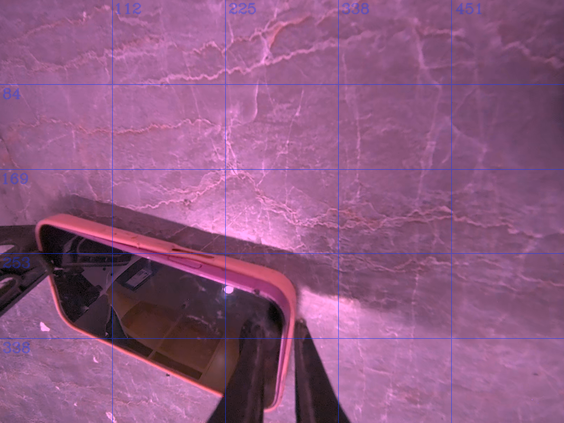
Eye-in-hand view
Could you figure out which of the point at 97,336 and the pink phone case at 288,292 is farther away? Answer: the point at 97,336
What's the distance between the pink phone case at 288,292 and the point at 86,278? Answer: approximately 12.1 cm
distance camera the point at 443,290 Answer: approximately 9.8 cm
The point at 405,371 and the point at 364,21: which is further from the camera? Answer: the point at 405,371
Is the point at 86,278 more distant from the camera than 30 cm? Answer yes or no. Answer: no
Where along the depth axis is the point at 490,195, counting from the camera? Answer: approximately 8.4 cm
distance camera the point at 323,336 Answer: approximately 11.8 cm
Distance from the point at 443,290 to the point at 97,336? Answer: approximately 19.3 cm
